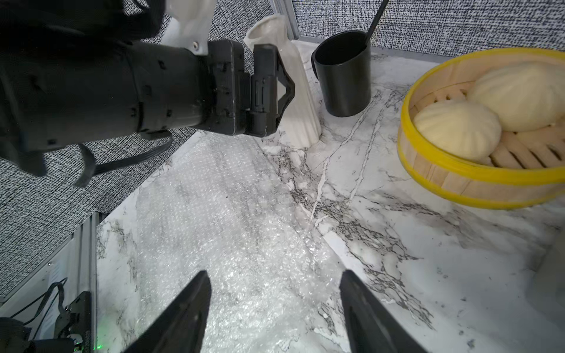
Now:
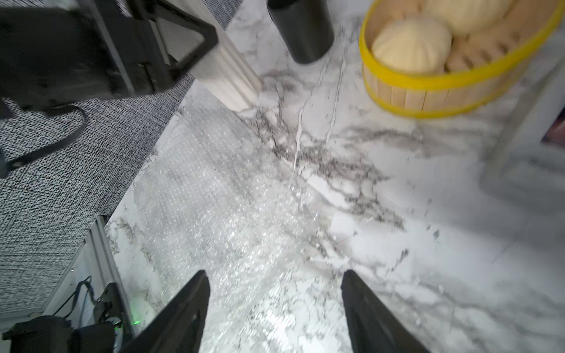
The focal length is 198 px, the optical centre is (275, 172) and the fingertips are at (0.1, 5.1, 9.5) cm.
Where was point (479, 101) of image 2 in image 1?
[526, 201]
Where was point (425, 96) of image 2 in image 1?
[468, 183]
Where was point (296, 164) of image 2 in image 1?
[314, 215]
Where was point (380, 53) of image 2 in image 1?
[424, 127]
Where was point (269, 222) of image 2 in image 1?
[275, 272]
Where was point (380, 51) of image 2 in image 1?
[425, 125]
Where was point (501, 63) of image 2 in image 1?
[559, 172]
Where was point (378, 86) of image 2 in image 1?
[416, 158]
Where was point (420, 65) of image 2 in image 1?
[467, 150]
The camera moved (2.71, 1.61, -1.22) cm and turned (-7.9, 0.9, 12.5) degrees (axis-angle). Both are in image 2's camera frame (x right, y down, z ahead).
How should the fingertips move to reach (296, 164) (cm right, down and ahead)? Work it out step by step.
Match in image 1: (314, 215)
Lens distortion: small
Without the rotation = (314, 215) rotated by (7.9, -0.9, -12.5) degrees = (315, 178)
Parallax in x = 315 - 296 = 19 px
Pixels from centre = 315 - 275 = 40 px
Depth = (focal length * move right - pixels from centre * move ahead) / parallax = (198 * 2.71 - 40 * (-1.22)) / 19 = (536.58 - (-48.8)) / 19 = 585.38 / 19 = 30.8 cm
Right of the camera = (x - centre x) * depth / focal length = (296 - 275) * 30.8 / 198 = 3.3 cm
Down from the camera = (y - centre y) * depth / focal length = (164 - 172) * 30.8 / 198 = -1.2 cm
From the fingertips = (right, down, depth) - fingertips = (3.3, -1.2, 30.8) - (0.1, 5.1, 9.5) = (3.2, -6.3, 21.3) cm
Between the fingers? no
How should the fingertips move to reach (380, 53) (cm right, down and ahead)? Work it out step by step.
Match in image 1: (424, 127)
Lens distortion: small
Without the rotation = (424, 127) rotated by (7.9, -0.9, -12.5) degrees = (410, 65)
Parallax in x = 410 - 380 = 30 px
Pixels from centre = 410 - 275 = 135 px
Depth = (focal length * move right - pixels from centre * move ahead) / parallax = (198 * 2.71 - 135 * (-1.22)) / 30 = (536.58 - (-164.7)) / 30 = 701.28 / 30 = 23.4 cm
Right of the camera ~ 12.4 cm
Down from the camera ~ -13.1 cm
From the fingertips = (right, down, depth) - fingertips = (12.4, -13.1, 23.4) - (0.1, 5.1, 9.5) = (12.3, -18.2, 13.9) cm
Between the fingers? no
